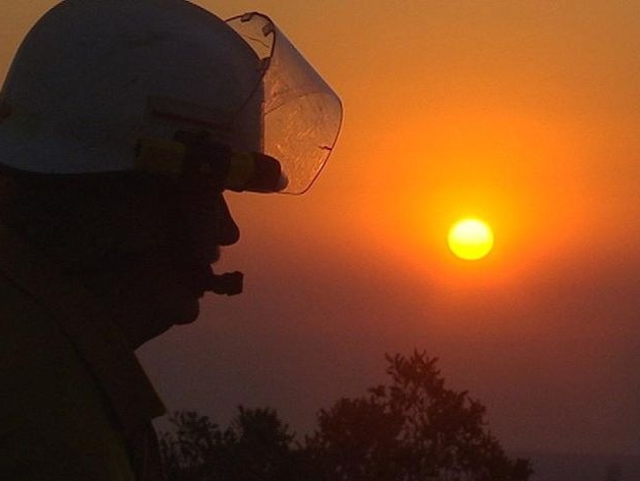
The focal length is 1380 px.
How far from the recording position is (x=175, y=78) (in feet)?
11.2

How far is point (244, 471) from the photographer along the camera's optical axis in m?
12.4

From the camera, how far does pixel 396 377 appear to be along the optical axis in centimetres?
1337

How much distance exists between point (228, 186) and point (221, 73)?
0.31m

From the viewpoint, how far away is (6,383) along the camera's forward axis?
2699 mm

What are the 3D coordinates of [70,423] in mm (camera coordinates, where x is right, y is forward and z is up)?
(-497, 2734, -364)

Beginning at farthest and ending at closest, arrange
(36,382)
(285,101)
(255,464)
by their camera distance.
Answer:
(255,464), (285,101), (36,382)

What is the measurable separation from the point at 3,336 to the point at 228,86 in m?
1.02

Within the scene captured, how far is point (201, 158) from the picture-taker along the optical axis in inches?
131

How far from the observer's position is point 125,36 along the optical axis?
137 inches

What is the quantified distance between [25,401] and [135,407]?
0.35 metres

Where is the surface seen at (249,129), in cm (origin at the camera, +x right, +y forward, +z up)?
(-18, 362, 29)

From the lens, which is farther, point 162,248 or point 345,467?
point 345,467

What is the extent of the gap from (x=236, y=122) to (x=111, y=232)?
50cm

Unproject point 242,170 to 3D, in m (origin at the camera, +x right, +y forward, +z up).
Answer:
(-0.20, 3.48, 0.18)

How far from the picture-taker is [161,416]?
3.07 m

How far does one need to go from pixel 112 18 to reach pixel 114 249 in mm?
660

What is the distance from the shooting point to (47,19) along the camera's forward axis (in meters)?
3.62

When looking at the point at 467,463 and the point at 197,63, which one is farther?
the point at 467,463

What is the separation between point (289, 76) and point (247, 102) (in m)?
0.56

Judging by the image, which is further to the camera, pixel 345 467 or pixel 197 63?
pixel 345 467

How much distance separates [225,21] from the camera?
3.93 meters

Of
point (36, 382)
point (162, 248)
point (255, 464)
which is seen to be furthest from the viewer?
point (255, 464)
